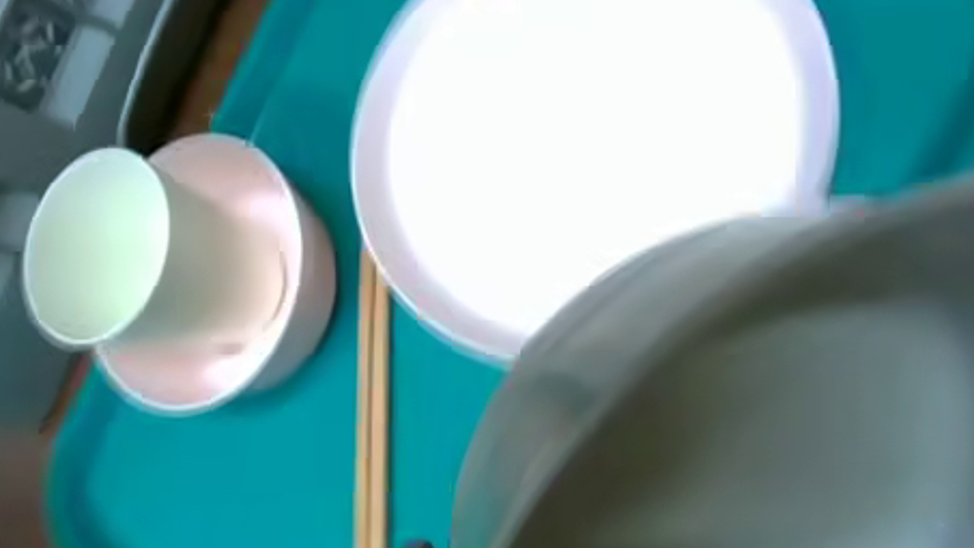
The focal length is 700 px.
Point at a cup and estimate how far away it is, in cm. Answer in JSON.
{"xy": [153, 267], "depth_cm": 25.0}
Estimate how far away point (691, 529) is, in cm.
12.7
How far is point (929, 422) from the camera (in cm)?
11.9
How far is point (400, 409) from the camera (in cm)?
30.1
